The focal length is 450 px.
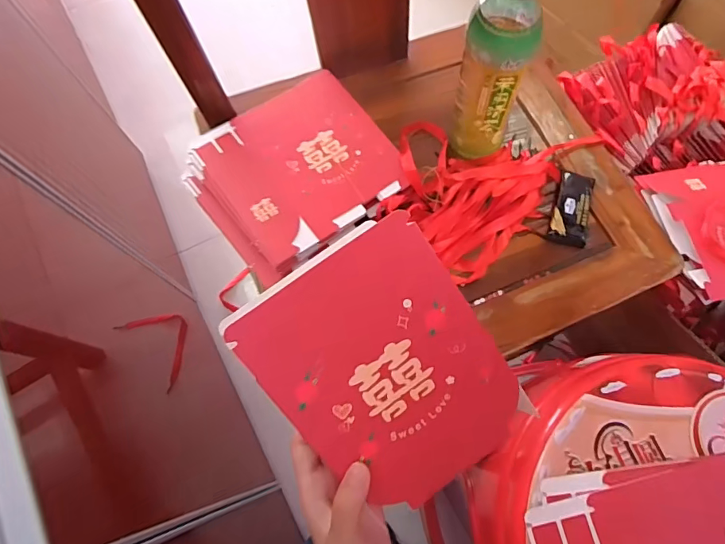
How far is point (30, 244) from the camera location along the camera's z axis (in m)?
0.74

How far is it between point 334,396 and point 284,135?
31.4cm

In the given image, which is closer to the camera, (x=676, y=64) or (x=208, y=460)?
(x=676, y=64)

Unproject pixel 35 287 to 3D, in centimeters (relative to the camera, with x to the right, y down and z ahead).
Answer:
(-51.5, 2.5, 76.5)

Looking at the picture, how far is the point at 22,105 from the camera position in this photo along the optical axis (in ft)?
2.37

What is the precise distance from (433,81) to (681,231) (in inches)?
14.21

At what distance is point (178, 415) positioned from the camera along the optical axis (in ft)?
3.02

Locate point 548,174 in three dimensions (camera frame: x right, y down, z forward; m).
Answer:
(0.215, -0.112, 0.494)

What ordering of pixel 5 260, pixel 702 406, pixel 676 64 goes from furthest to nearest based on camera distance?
pixel 5 260, pixel 676 64, pixel 702 406

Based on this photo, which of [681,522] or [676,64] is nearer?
[681,522]

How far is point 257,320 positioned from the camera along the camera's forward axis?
0.854 ft

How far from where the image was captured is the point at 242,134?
48.9 cm

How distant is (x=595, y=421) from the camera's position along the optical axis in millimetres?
343

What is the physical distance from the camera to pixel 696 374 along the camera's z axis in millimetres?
349

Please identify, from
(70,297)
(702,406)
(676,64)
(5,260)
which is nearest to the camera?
(702,406)

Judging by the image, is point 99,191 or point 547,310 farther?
point 99,191

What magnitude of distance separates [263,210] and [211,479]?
2.347ft

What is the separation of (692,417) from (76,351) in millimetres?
930

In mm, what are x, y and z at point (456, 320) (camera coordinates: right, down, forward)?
(59, 30, 274)

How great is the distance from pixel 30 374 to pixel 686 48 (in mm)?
1156

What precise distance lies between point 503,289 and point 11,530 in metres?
0.41

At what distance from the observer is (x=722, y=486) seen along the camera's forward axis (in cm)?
31.5

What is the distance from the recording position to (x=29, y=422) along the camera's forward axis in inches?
36.55
